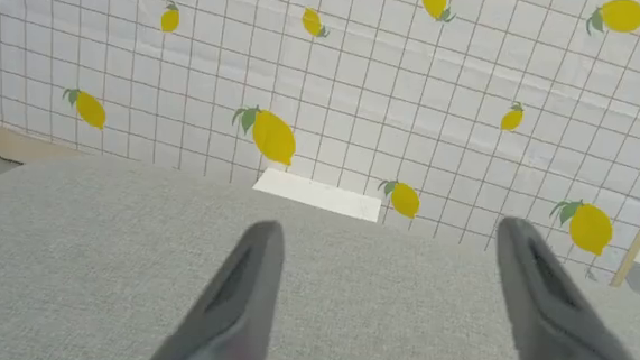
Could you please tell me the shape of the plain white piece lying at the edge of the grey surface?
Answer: It looks like a long, thin rectangle.
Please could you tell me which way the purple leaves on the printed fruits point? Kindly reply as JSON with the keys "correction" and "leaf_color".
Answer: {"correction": "The leaves on the printed fruits are not purple; they are green.", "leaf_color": "green"}
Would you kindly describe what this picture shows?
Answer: Two dark gripper fingers reach over a grey textured surface, with a white sheet behind it that has a grid of lines and a yellow lemon pattern.
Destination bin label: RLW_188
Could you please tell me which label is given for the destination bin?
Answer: RLW_188
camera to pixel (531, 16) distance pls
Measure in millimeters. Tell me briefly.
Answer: Pixel (531, 16) is at a depth of 820 mm.
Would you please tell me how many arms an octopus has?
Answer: An octopus has eight arms.
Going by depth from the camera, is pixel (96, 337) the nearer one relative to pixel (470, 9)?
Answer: yep
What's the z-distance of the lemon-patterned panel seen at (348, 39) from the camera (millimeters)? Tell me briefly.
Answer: The lemon-patterned panel seen at (348, 39) is at a depth of 887 mm.
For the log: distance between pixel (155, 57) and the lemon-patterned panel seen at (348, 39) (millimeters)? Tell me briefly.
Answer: The distance separating pixel (155, 57) and the lemon-patterned panel seen at (348, 39) is roughly 332 mm.
